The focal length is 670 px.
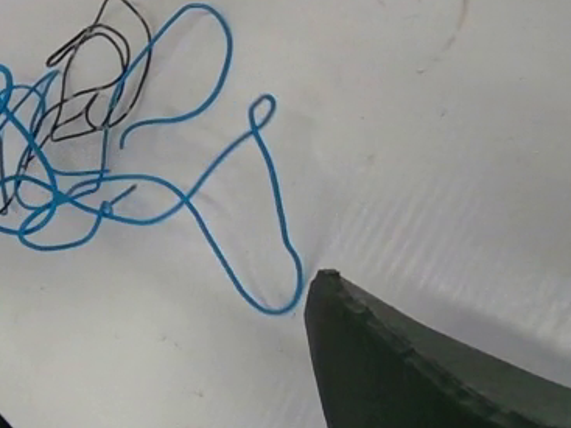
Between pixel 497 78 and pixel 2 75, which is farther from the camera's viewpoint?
pixel 2 75

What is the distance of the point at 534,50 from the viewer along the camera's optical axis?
219 millimetres

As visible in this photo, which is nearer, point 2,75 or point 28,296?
point 28,296

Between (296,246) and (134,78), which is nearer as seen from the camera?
(296,246)

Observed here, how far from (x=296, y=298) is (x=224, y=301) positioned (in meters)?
0.030

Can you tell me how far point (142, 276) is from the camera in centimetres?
27.4

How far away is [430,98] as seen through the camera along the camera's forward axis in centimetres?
23.1

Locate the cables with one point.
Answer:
[52,199]

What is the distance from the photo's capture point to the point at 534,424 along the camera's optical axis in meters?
0.074

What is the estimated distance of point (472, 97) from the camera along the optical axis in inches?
8.84

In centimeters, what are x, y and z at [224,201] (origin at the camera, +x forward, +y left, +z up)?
(26.2, 2.5, 0.5)

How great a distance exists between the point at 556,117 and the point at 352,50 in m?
0.071

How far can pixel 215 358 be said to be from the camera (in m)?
0.250

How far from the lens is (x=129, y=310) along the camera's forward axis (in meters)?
0.274

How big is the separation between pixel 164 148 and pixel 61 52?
0.320 ft

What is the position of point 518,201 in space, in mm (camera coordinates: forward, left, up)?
(212, -66, 4)

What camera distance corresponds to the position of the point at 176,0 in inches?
11.63
